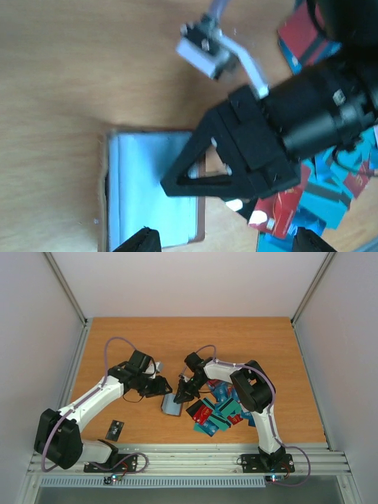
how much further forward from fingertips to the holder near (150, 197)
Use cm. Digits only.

11.2

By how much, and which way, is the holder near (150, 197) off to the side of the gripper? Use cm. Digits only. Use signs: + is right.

-6.1

